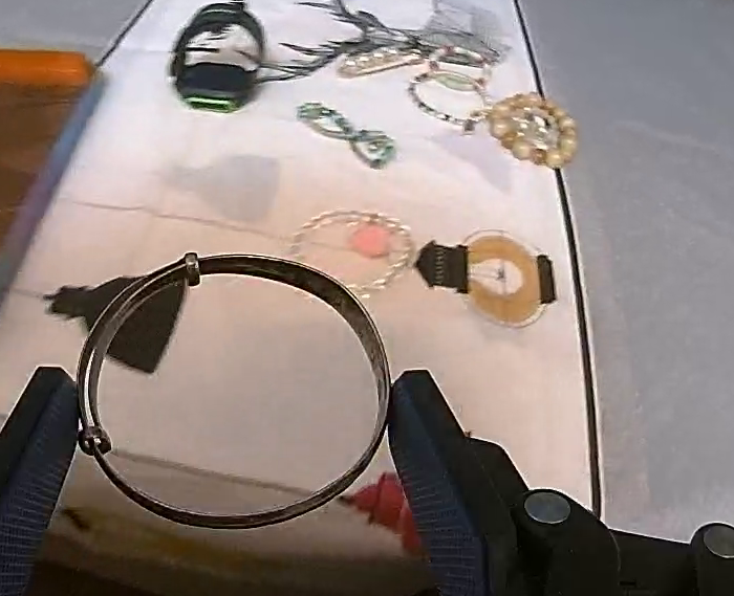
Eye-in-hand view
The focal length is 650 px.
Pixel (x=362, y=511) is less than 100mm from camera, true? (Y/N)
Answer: N.
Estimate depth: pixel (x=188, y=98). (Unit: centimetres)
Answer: 38.7cm or so.
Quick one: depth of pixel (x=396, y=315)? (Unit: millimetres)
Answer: Close to 312mm.
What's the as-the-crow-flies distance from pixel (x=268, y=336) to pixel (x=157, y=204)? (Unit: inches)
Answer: Estimated: 4.1in.
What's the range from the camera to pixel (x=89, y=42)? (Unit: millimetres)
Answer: I'd estimate 424mm.
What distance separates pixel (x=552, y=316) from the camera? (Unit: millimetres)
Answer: Around 325mm.
